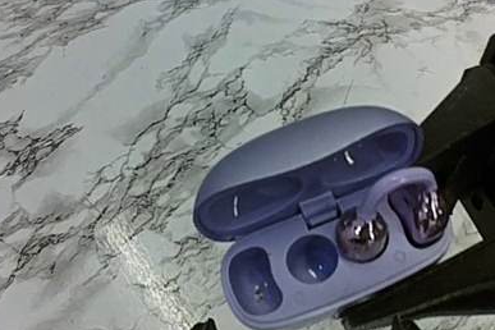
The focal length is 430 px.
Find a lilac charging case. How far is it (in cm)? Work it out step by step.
Location: (276, 196)
Endpoints: (286, 125), (359, 300)
Size in the image = √((359 - 286)² + (300 - 125)²) = 190 px
Real size ≈ 4.8 cm
Distance = focal length × real size / size in the image = 430 × 4.8 / 190 = 10.9 cm
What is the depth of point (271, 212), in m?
0.11
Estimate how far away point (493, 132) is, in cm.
13.0
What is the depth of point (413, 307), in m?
0.11
